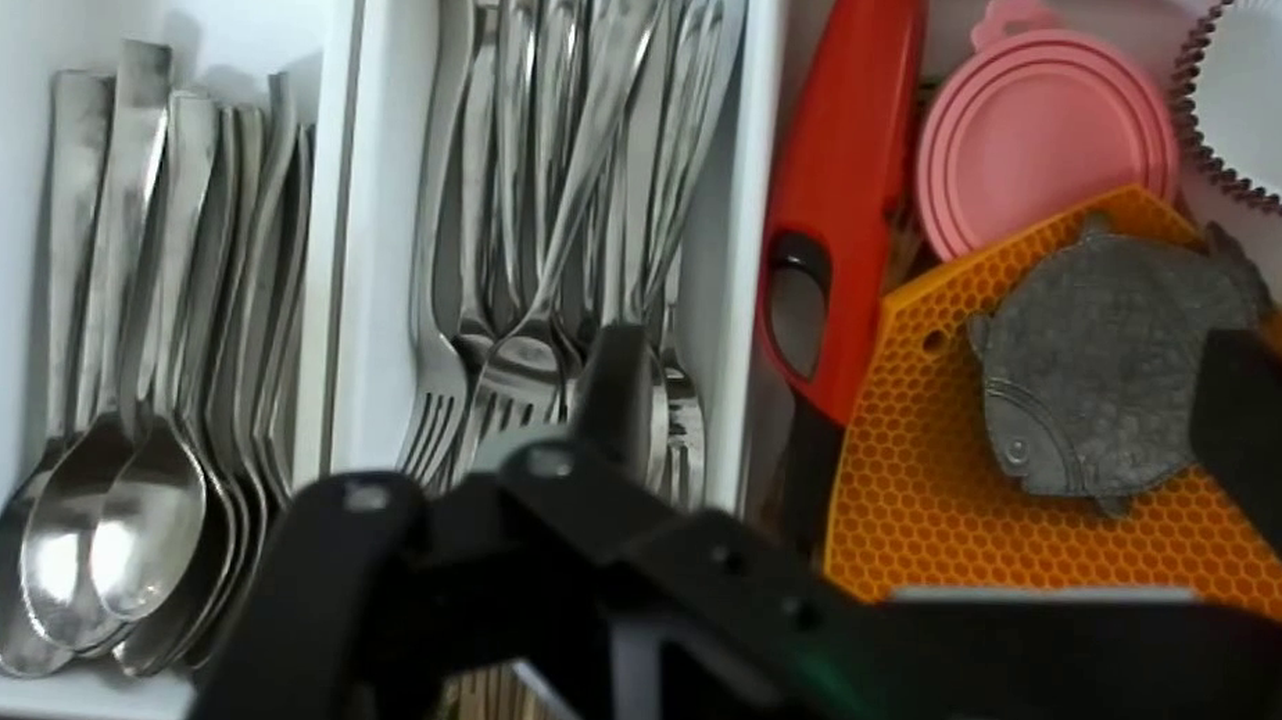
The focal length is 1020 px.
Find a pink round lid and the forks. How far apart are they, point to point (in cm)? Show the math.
Pink round lid: at (1044, 143), depth ≈ 33.2 cm
Forks: at (526, 365), depth ≈ 33.9 cm
Difference in the image plane ≈ 18.5 cm
Depth difference = 33.9 - 33.2 = 0.7 cm
Straight-line distance = sqrt(difference in the image plane^2 + depth difference^2) = sqrt(18.5^2 + 0.7^2) = 18.5 cm
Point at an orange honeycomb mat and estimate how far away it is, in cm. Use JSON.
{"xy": [926, 475], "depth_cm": 32.6}
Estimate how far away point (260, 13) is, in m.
0.356
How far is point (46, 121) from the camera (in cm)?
34.8
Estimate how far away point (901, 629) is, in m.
0.082
